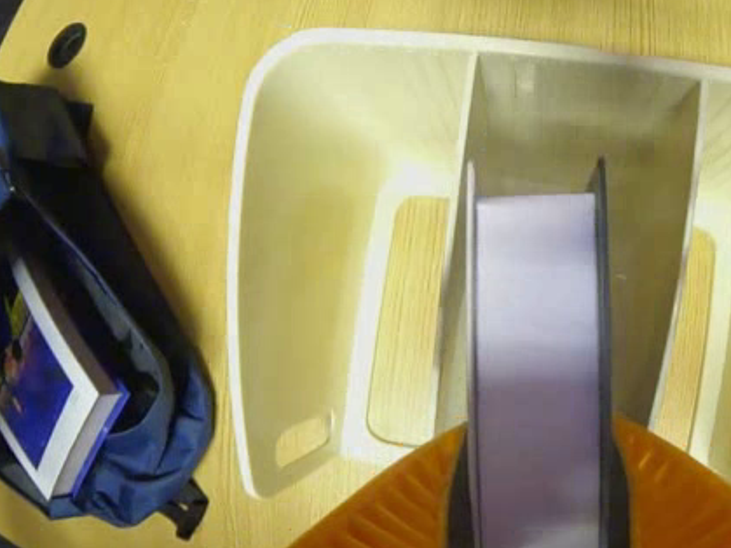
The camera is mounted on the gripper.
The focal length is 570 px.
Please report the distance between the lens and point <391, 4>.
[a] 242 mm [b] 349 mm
b
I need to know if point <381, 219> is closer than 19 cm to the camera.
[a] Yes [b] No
b
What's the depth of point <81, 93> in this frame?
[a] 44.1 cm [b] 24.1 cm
a
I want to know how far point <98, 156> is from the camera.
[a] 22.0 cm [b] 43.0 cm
b
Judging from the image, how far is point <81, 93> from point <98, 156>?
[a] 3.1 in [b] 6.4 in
a
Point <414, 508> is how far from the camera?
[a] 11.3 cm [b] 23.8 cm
a
